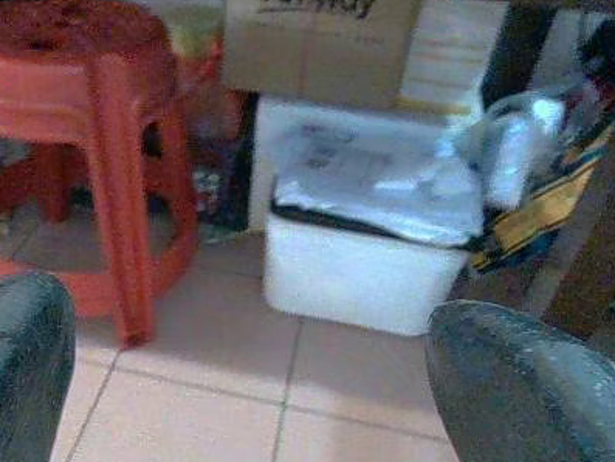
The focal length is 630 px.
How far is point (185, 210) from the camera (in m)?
1.12
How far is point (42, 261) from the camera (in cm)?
116.4
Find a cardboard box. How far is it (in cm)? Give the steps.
Pixel: (315, 41)
Edge pixels: (225, 30), (405, 51)
Span in the image = sqrt((405 - 225)^2 + (51 - 30)^2) = 181 px
Actual span: about 29.5 cm
Distance = focal length * actual span / span in the image = 630 * 29.5 / 181 = 102.7 cm
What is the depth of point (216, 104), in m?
1.16
